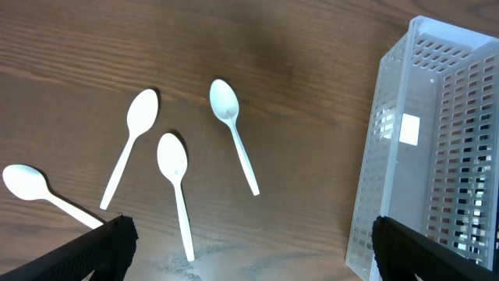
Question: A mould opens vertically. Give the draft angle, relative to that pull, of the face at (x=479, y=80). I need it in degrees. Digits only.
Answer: 3

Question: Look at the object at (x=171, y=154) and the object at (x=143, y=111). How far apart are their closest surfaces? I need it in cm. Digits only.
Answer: 2.1

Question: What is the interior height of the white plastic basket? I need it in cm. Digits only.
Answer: 8.8

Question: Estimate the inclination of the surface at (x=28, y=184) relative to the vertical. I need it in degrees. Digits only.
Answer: 89

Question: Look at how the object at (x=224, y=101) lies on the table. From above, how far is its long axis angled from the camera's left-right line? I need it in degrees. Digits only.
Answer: 64

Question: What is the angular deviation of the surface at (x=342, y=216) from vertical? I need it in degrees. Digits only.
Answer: 90

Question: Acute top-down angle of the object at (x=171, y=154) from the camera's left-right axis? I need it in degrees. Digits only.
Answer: 84

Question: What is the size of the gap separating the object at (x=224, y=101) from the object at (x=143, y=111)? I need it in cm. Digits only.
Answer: 7.0

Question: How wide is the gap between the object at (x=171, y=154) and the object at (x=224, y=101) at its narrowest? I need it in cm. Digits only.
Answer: 5.9

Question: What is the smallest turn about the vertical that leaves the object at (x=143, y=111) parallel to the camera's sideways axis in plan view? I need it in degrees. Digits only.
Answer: 66

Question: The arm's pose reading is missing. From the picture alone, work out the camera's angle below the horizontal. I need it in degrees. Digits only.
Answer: 80

